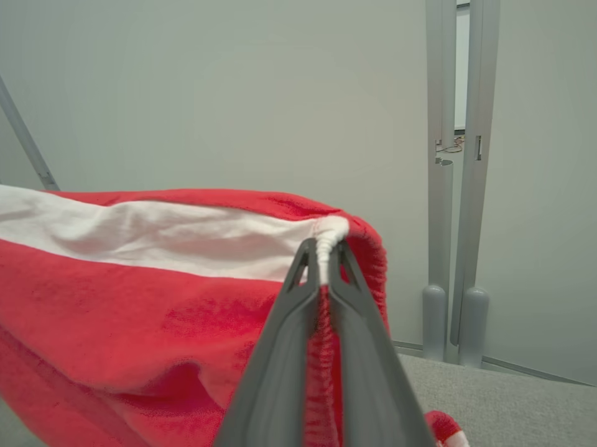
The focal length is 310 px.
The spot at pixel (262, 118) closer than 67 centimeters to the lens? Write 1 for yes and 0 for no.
1
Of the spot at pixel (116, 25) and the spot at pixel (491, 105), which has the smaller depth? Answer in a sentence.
The spot at pixel (491, 105) is nearer the lens.
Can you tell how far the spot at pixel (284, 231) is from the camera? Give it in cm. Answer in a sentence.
Its depth is about 13.1 centimeters.
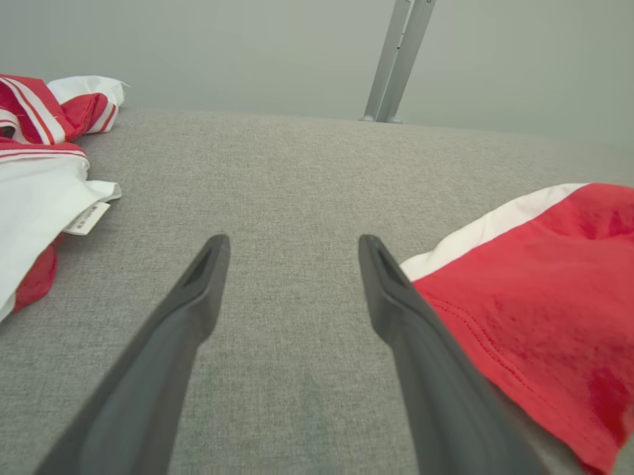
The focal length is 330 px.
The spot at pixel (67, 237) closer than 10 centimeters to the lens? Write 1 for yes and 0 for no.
0
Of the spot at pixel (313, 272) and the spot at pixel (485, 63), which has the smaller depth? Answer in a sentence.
The spot at pixel (313, 272) is nearer the lens.
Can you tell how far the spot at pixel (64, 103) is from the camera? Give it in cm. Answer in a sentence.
Its depth is about 25.2 centimeters.
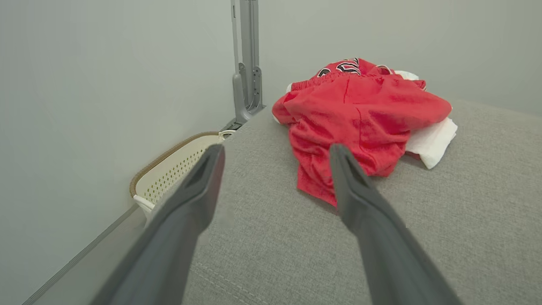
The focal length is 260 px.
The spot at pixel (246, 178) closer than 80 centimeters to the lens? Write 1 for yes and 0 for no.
1
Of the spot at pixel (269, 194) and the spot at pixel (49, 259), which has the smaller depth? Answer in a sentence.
The spot at pixel (269, 194) is nearer the lens.
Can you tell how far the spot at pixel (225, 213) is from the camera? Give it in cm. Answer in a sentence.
Its depth is about 26.9 centimeters.
